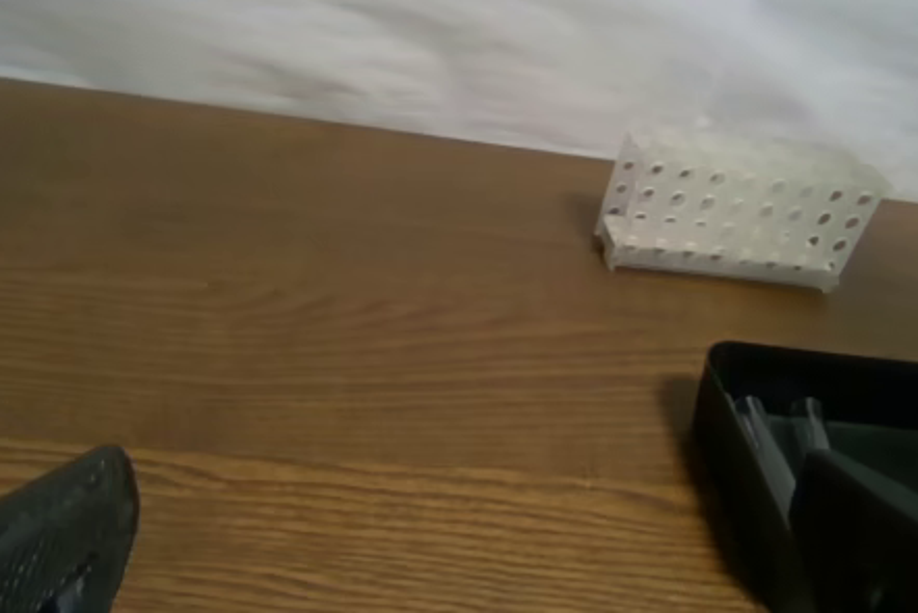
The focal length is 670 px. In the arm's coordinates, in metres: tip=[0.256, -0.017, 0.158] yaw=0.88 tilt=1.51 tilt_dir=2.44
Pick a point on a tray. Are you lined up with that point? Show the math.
Tray: pixel (736, 437)
Where the gripper would land, going straight down: below the image
Gap right in the image ≈ 0.144 m
Gap up in the image ≈ 0.155 m
Image right, in the arm's axes = (cos(yaw), sin(yaw)) = (cos(0.88), sin(0.88)) = (0.637, 0.771)
Image up, in the arm's axes = (-sin(yaw), cos(yaw)) = (-0.771, 0.637)
Move = gap right · image right + gap up · image up = 0.144 · (0.637, 0.771) + 0.155 · (-0.771, 0.637) = (-0.028, 0.210) m
New position = tip + move = (0.256, -0.017) + (-0.028, 0.210) = (0.228, 0.193) m
Distance to move = √((-0.028)² + 0.210²) = 0.212 m
Lined up (within 0.02 m)? 0.212 ≥ 0.02, so no
